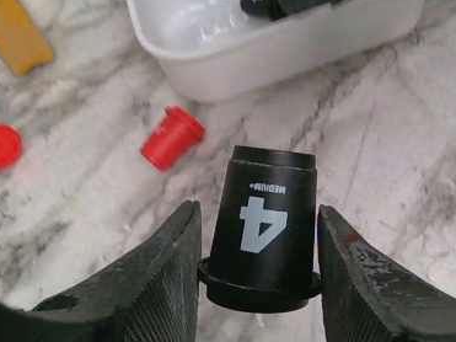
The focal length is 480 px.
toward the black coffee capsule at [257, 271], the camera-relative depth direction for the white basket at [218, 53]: closer
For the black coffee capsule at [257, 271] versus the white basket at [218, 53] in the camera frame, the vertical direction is down.
